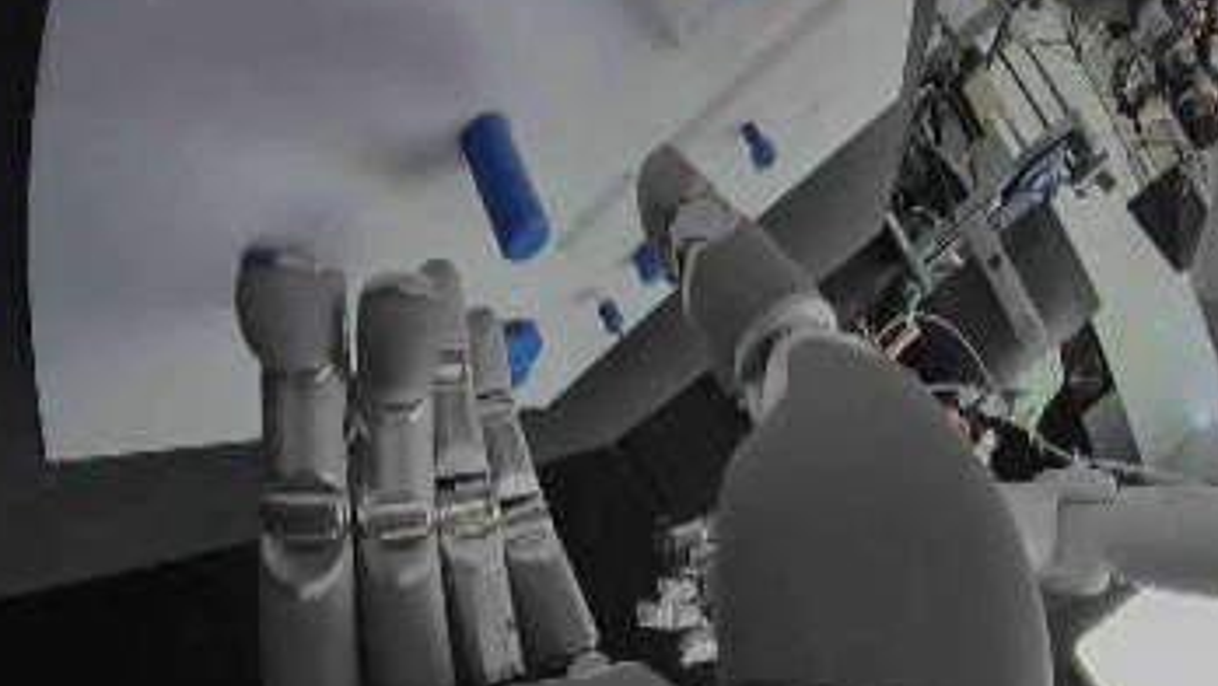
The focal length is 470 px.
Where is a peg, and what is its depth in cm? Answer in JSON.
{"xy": [505, 187], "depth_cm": 13.2}
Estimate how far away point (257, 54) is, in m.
0.089
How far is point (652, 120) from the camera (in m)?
0.199
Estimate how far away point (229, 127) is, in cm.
9.8
